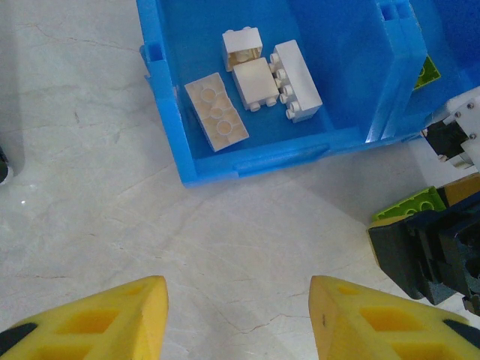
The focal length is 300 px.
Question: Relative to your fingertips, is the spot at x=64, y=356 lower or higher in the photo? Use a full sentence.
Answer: In the photo, the spot at x=64, y=356 appears lower than the fingertips.

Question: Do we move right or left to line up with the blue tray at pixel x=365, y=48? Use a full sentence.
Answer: To grasp the blue tray at pixel x=365, y=48, the jaws have to slide right.

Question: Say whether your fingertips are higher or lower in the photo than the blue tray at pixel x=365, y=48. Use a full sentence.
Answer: In the photo, the fingertips appear lower than the blue tray at pixel x=365, y=48.

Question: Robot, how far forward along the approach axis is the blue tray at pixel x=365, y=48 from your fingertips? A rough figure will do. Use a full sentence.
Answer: Moving straight along its axis, the tool tip reaches the level of the blue tray at pixel x=365, y=48 after 0.15 m.

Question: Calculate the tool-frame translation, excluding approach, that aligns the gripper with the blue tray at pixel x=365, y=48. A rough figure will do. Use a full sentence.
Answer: The sideways and vertical offset from the gripper's axis to the blue tray at pixel x=365, y=48 is 0.09 m right and 0.07 m up.

